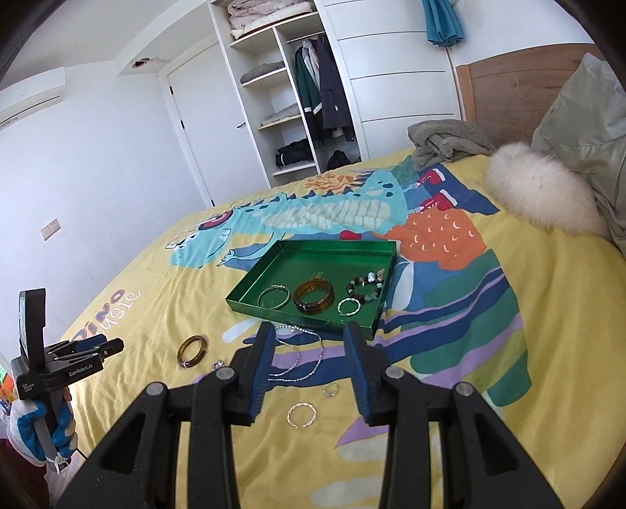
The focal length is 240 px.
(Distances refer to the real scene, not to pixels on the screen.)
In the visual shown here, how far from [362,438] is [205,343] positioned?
13.47 inches

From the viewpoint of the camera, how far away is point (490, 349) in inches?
8.72

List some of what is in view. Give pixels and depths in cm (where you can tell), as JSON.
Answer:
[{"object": "brown bangle", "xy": [192, 350]}, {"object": "silver chain necklace", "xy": [298, 357]}, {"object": "grey towel", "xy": [446, 142], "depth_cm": 60.5}, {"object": "green tray", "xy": [250, 283], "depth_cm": 53.2}, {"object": "twisted silver ring", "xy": [301, 415]}, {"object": "fluffy white cushion", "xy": [539, 195]}]

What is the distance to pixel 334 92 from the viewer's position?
1257mm

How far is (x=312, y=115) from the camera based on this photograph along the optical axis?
1.449 metres

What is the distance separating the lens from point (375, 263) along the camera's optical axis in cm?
47.9

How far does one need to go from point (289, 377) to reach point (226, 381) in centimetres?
28.4

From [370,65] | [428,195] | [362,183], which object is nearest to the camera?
[428,195]

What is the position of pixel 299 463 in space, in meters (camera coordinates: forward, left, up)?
(0.210, 0.012, -0.235)

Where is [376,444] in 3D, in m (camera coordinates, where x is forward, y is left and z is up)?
(0.205, -0.075, -0.203)

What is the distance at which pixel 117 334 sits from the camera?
0.515 metres

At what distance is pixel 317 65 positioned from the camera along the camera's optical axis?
1209mm

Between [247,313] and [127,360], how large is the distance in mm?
345

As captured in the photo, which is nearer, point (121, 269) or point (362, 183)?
point (362, 183)

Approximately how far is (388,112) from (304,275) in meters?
1.316

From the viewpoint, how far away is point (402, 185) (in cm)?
76.8

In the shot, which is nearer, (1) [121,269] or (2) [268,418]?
(2) [268,418]

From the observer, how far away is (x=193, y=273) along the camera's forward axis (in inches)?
26.45
